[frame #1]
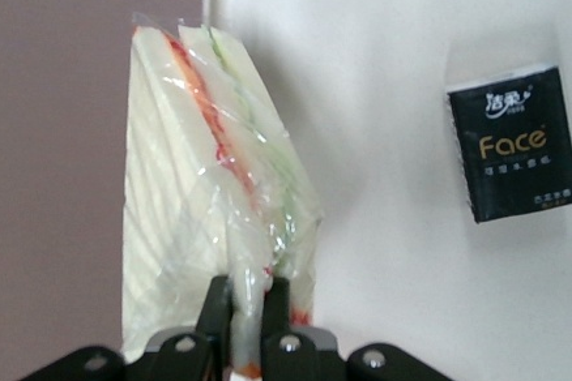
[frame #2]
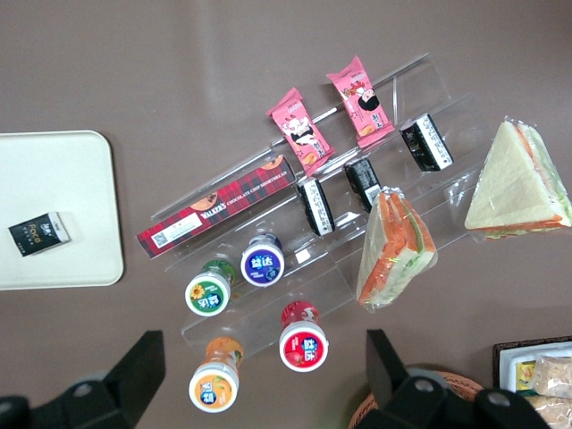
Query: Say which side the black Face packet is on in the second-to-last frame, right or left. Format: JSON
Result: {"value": "right"}
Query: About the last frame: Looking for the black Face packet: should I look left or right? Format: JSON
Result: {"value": "left"}
